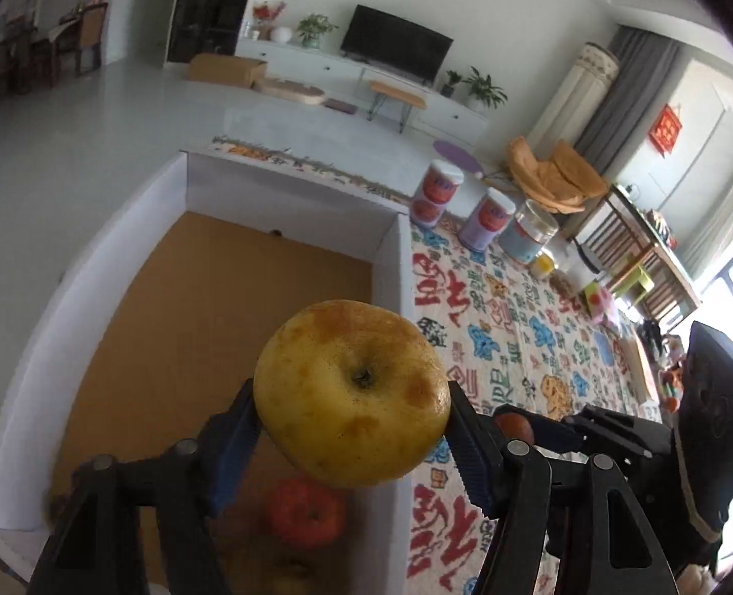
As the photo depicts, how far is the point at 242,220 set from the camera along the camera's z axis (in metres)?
0.394

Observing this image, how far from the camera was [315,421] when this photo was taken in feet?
0.264

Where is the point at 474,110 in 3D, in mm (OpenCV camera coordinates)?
(983, -1668, 2307)

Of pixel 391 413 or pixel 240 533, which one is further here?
pixel 240 533

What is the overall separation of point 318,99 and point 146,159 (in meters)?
1.472

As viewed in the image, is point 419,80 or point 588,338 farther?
point 419,80

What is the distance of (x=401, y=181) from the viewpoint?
1.805 metres

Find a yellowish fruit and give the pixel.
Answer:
(289,584)

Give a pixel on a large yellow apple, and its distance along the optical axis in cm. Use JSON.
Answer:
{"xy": [352, 391], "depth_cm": 8.6}

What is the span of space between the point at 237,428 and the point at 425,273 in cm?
43.5

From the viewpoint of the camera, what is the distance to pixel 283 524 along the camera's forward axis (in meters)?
0.180

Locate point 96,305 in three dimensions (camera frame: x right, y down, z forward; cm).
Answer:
(-25.8, 0.7, 21.7)

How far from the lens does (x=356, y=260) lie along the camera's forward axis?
1.445 feet

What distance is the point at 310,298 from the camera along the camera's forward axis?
374 mm

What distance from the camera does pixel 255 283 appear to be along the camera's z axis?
0.357 metres

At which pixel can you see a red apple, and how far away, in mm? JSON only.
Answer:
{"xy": [307, 513], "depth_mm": 190}

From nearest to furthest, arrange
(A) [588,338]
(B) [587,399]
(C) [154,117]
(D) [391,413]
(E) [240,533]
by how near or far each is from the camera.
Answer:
1. (D) [391,413]
2. (E) [240,533]
3. (B) [587,399]
4. (A) [588,338]
5. (C) [154,117]

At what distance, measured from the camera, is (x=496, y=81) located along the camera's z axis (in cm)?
212.9

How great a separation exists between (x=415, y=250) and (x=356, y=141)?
1741 millimetres

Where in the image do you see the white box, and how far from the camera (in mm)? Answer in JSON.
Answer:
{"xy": [395, 251], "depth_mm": 353}

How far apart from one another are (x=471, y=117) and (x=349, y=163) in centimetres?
144.0
